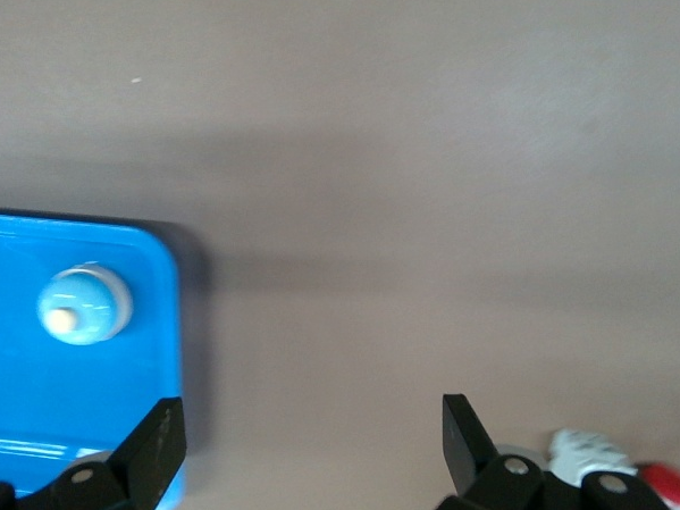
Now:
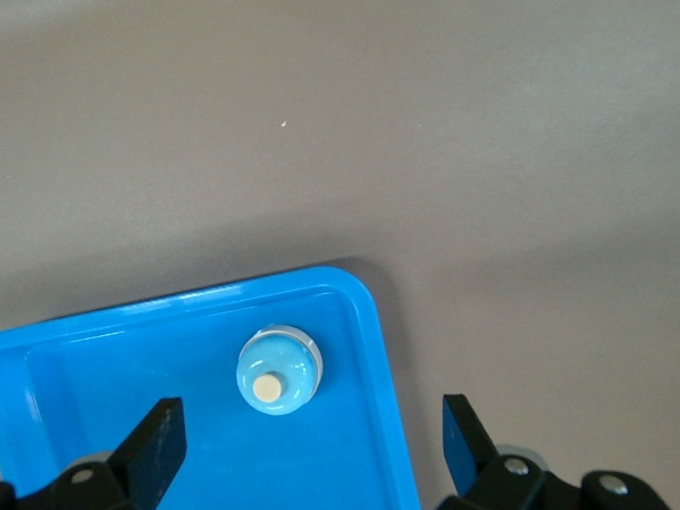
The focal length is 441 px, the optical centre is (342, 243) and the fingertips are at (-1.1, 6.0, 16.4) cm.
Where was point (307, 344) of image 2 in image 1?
[118, 290]
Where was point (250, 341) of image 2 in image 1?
[63, 272]
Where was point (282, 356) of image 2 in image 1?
[83, 297]
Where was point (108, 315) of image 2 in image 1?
out of view
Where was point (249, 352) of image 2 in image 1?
[53, 284]
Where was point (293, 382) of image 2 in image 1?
[89, 321]
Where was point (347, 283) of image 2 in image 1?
[154, 249]
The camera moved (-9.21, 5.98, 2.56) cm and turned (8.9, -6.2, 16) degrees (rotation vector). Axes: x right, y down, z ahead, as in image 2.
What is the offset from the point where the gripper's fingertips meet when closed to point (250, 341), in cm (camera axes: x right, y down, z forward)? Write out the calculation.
Same point in image 1: (63, 272)
Lens distortion: small
Corrected for the turn = (63, 272) rotated by (-8.9, 6.2, -16) degrees = (144, 406)
Shift in x = 144 - 250 = -106 px
Pixels from centre = 144 - 342 = -198 px
Depth = (focal length · move right - pixels from centre · move ahead) / shift = (441 · (-9.21) - (-198) · 2.56) / (-106) = (-4061.61 - (-506.88)) / (-106) = -3554.73 / (-106) = 33.5 cm
Right of the camera = (x - centre x) · depth / focal length = (250 - 342) · 33.5 / 441 = -7.0 cm
Down from the camera = (y - centre y) · depth / focal length = (341 - 243) · 33.5 / 441 = 7.4 cm
Offset = (right, down, depth) - fingertips = (-7.0, 7.4, 33.5) - (-1.1, 6.0, 16.4) = (-5.9, 1.4, 17.1) cm
Would the fingertips close on that exact spot? no
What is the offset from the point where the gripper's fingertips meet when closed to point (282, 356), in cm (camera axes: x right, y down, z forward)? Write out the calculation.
Same point in image 1: (83, 297)
Lens distortion: small
Corrected for the turn = (83, 297) rotated by (-8.9, 6.2, -16) degrees = (167, 426)
Shift in x = 167 - 282 = -115 px
Pixels from centre = 167 - 342 = -175 px
Depth = (focal length · move right - pixels from centre · move ahead) / shift = (441 · (-9.21) - (-175) · 2.56) / (-115) = (-4061.61 - (-448)) / (-115) = -3613.61 / (-115) = 31.4 cm
Right of the camera = (x - centre x) · depth / focal length = (282 - 342) · 31.4 / 441 = -4.3 cm
Down from the camera = (y - centre y) · depth / focal length = (356 - 243) · 31.4 / 441 = 8.0 cm
Offset = (right, down, depth) - fingertips = (-4.3, 8.0, 31.4) - (-1.1, 6.0, 16.4) = (-3.2, 2.0, 15.0) cm
Would the fingertips close on that exact spot? no
